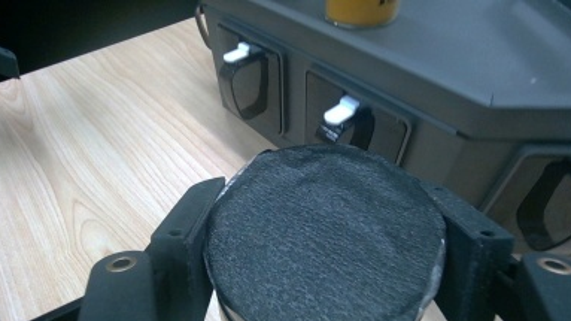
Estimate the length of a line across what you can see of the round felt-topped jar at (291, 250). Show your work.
True span ≈ 5.1 cm
Opposite edges: (206, 250), (443, 250)
Span in pixels = 443 - 206 = 237 px
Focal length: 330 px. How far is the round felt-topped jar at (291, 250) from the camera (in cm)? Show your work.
Distance from the camera = focal length × true span / span in pixels = 330 × 5.1 / 237 = 7.1 cm
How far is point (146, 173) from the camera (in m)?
0.33
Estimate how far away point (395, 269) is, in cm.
6.6
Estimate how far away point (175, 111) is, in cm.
41.0
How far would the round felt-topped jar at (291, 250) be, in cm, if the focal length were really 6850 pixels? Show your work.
Distance from the camera = focal length × true span / span in pixels = 6850 × 5.1 / 237 = 147.4 cm
